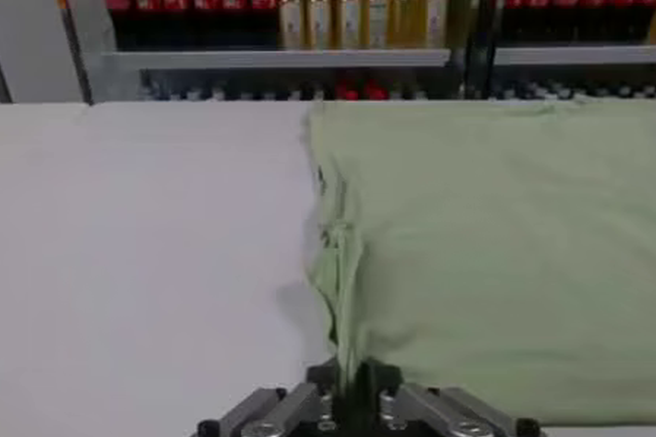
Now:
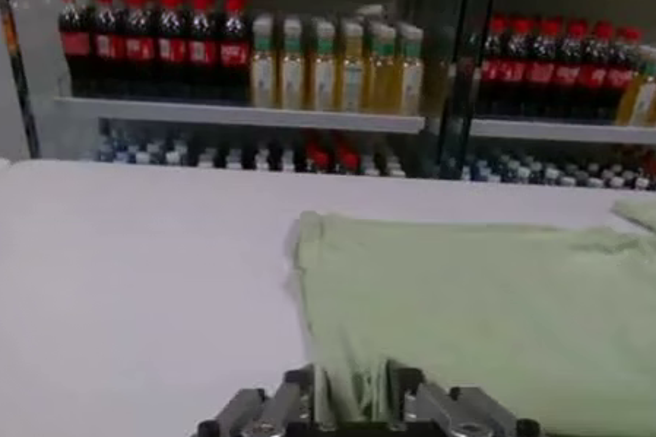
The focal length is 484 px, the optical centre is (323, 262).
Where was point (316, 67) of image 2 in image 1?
[342, 6]
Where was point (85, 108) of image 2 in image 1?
[130, 61]
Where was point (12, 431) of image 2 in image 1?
[143, 270]
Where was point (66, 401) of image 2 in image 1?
[173, 254]
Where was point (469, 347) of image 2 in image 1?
[460, 219]
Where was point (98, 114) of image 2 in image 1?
[141, 66]
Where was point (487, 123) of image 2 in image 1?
[511, 51]
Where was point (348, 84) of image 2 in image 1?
[374, 20]
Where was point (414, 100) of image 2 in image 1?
[439, 32]
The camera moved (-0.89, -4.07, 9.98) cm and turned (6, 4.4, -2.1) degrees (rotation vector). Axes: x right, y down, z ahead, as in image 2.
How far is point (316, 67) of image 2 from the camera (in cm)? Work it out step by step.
Same point in image 1: (342, 6)
Lens distortion: small
Corrected for the turn = (342, 6) rotated by (-6, -4.4, 2.1) degrees = (313, 68)
Parallax in x = 313 - 316 = -3 px, too small to triangulate
Depth by eye ≈ 114.6 cm
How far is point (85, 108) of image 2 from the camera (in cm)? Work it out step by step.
Same point in image 1: (130, 61)
Lens distortion: small
Corrected for the turn = (130, 61) rotated by (-6, -4.4, 2.1) degrees = (101, 105)
Parallax in x = 101 - 85 = 16 px
Pixels from centre = 101 - 323 = -222 px
Depth = (focal length · move right - pixels from centre · move ahead) / parallax = (484 · (-0.89) - (-222) · 9.98) / 16 = (-430.76 - (-2215.56)) / 16 = 1784.8 / 16 = 111.5 cm
